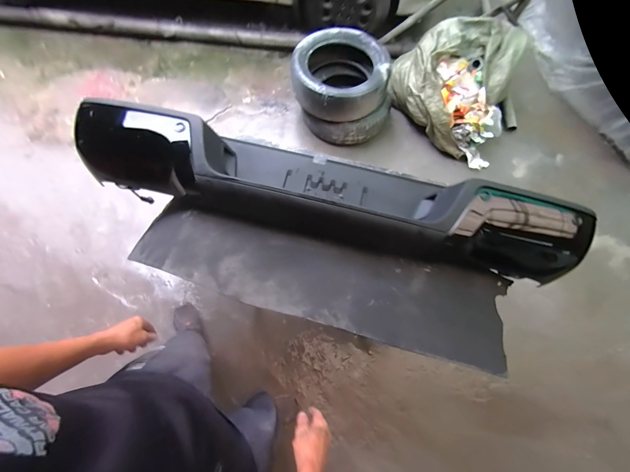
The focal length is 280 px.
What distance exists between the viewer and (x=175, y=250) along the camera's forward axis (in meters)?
0.828

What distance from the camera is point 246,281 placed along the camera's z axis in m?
0.787

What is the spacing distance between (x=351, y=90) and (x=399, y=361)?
4.488ft

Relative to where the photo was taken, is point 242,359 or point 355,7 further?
point 355,7

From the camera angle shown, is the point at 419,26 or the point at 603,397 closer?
the point at 603,397

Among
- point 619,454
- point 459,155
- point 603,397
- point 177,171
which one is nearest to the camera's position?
point 177,171

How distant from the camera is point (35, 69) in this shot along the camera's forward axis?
5.715 ft

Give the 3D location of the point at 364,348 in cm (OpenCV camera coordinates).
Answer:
(23.6, 53.5, 132.0)

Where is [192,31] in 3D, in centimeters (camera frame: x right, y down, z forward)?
(-83.7, -140.4, 189.7)

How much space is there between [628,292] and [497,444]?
114.3 cm

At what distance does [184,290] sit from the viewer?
135.5cm

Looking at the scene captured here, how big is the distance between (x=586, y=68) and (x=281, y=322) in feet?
8.492

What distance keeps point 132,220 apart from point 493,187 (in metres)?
1.602

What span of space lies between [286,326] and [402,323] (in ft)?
2.238

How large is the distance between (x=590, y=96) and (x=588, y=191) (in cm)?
71.0

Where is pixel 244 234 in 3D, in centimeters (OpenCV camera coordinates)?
(-21.6, -0.4, 84.7)

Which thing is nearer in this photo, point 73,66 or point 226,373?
point 226,373

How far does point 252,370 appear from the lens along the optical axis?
1.287 metres

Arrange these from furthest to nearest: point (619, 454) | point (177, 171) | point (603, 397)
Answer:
1. point (603, 397)
2. point (619, 454)
3. point (177, 171)

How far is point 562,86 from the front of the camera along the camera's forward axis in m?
1.976

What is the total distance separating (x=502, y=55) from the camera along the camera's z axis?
1.586 metres

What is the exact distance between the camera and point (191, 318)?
4.144 ft

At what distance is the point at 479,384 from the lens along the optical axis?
1.254 meters
